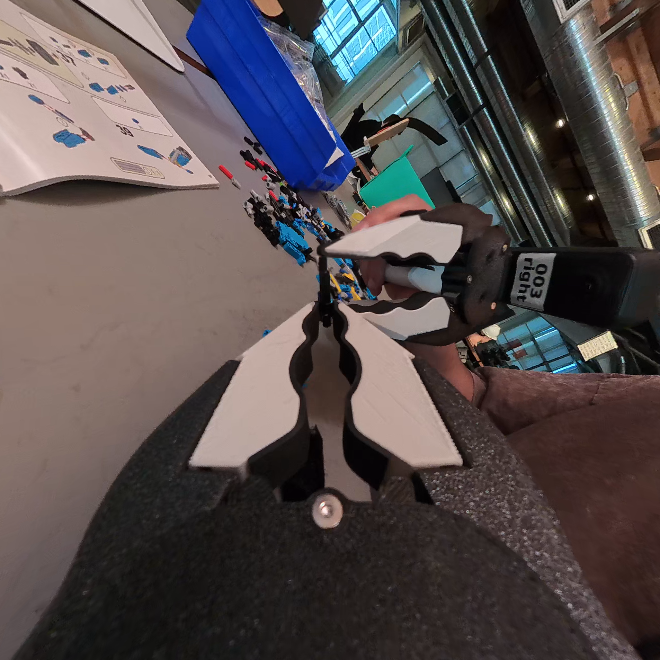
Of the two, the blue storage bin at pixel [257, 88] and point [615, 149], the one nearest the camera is the blue storage bin at pixel [257, 88].
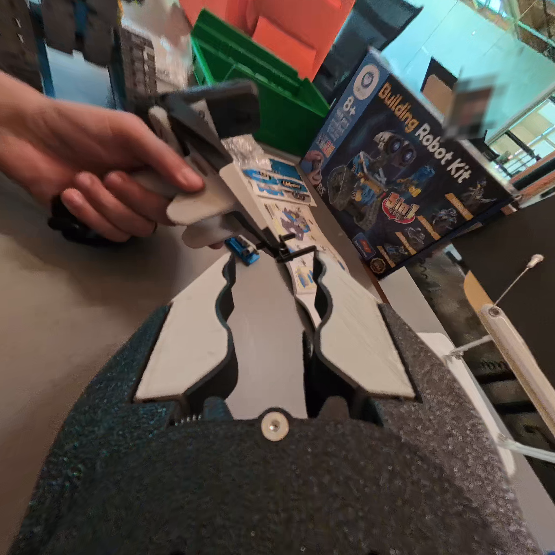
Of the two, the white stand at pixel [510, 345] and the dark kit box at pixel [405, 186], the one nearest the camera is the white stand.
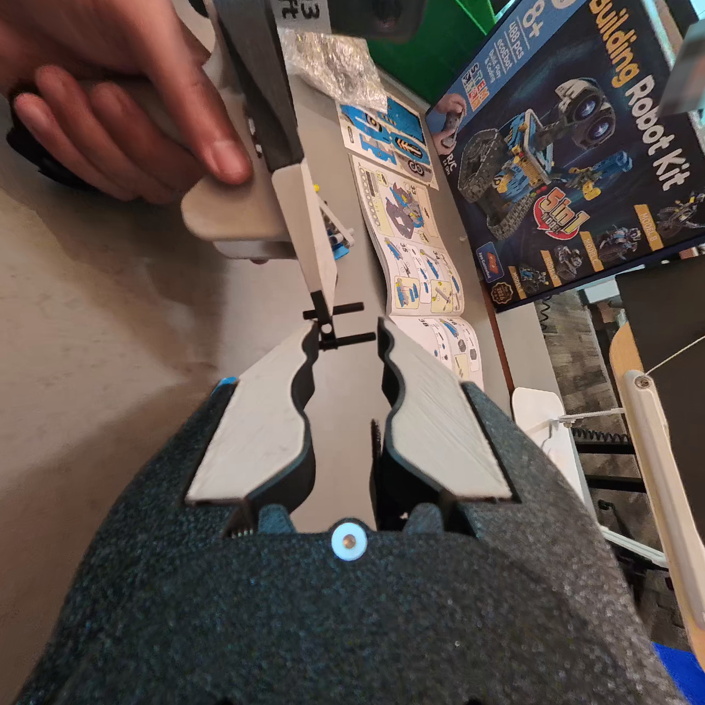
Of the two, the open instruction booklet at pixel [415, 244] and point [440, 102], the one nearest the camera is the open instruction booklet at pixel [415, 244].
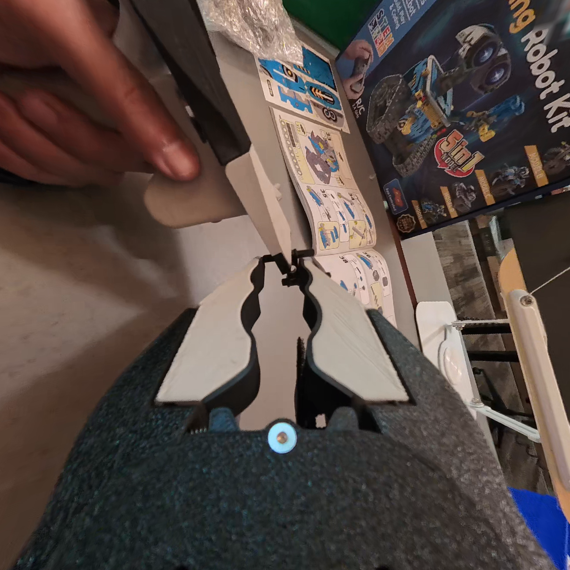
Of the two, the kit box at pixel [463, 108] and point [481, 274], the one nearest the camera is the kit box at pixel [463, 108].
